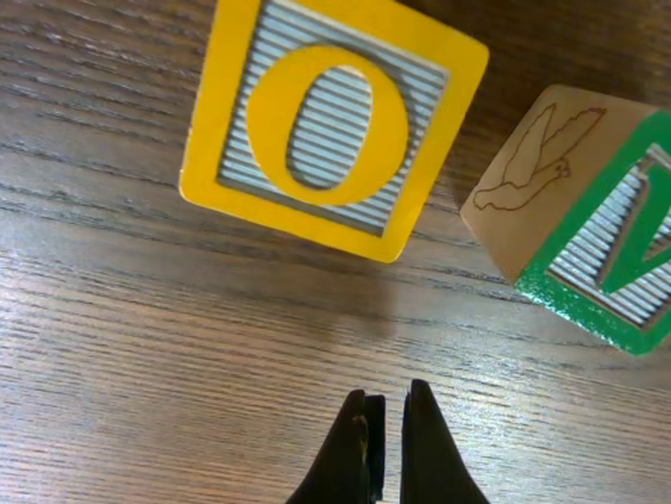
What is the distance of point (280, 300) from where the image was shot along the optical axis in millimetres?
101

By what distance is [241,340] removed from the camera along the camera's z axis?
0.346 ft

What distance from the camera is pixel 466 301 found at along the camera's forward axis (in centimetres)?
10.1

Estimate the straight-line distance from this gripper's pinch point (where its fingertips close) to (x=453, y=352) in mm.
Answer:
26

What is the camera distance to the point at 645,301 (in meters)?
0.066

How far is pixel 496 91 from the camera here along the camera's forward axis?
8.2cm

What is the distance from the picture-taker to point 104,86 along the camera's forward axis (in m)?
0.082

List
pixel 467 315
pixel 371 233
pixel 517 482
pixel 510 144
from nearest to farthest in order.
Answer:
pixel 371 233 → pixel 510 144 → pixel 467 315 → pixel 517 482

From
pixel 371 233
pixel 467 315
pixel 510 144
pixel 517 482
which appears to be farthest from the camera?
pixel 517 482

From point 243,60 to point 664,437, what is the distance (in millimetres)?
147

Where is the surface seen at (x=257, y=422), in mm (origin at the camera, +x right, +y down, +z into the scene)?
(-19, 43, 116)

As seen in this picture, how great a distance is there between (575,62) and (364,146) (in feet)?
0.169

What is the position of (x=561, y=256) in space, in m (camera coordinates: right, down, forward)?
(0.033, 0.001, 0.063)

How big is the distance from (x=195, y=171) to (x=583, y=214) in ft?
0.169

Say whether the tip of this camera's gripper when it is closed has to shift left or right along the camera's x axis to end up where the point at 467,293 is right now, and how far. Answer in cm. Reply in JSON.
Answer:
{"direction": "right", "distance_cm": 2.2}

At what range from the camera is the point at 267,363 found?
0.108 metres

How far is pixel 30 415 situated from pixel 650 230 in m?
0.135

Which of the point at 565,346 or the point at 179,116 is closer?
the point at 179,116

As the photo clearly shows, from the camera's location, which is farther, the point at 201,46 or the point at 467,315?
the point at 467,315

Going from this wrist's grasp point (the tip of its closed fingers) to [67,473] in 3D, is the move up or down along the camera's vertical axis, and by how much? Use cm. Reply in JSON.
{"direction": "down", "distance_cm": 2.3}

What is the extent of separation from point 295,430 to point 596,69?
10.6 centimetres

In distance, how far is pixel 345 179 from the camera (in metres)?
0.058

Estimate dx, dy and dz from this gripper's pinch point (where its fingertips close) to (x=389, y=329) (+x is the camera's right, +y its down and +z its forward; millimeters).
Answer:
(5, -16, 10)

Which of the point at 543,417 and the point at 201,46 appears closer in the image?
the point at 201,46

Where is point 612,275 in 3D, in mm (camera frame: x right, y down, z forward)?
(41, 3, 64)

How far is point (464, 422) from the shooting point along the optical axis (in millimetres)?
118

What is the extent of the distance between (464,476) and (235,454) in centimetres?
7.7
